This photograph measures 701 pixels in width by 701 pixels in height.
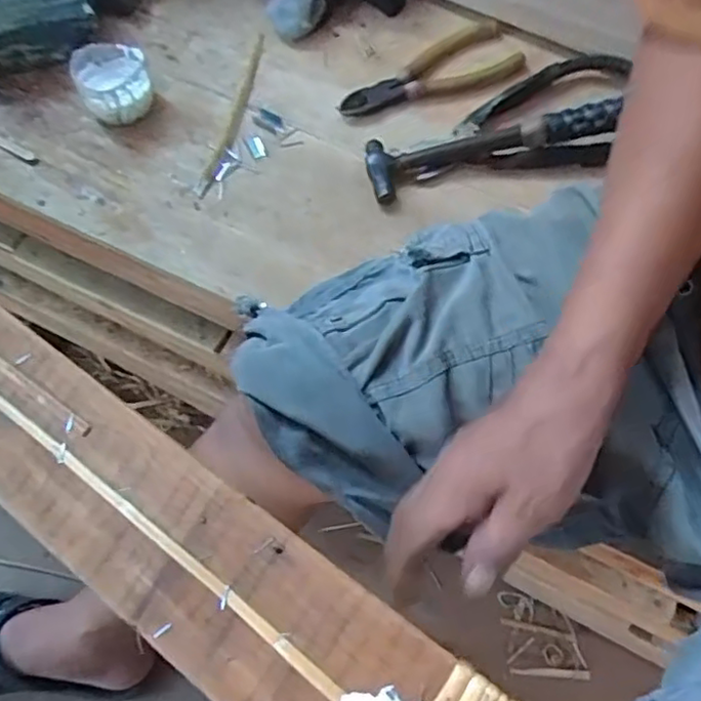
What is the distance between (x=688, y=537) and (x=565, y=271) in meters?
0.158

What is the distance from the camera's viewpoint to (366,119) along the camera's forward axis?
56.2cm

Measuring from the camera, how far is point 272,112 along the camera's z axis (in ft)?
1.852

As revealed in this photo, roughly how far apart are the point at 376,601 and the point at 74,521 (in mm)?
153

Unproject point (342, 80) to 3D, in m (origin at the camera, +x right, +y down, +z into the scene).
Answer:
(-0.007, -0.230, 0.572)

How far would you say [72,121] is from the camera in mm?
561

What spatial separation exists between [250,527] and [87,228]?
0.322 meters

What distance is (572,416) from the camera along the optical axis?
0.976 ft

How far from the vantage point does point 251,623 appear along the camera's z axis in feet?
0.952

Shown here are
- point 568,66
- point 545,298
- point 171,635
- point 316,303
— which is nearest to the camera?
point 171,635

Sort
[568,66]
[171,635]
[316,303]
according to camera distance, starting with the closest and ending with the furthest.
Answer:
[171,635] → [316,303] → [568,66]

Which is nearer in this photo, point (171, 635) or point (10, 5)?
point (171, 635)

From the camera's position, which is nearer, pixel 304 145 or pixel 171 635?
pixel 171 635

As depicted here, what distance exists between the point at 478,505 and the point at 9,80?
535mm

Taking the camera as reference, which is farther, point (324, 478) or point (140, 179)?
point (140, 179)

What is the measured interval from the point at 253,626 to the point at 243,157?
38.4 cm

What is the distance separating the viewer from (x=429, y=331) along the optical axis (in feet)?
1.279

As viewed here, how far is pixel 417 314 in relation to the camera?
1.265 feet

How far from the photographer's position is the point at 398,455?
0.388 meters

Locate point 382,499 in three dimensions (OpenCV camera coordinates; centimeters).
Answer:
(1.9, 9.0, 39.6)

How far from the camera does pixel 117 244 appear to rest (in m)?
0.525

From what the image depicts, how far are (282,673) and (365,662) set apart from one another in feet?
0.119

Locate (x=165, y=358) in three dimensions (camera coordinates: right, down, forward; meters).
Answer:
(-0.172, 0.007, 0.616)
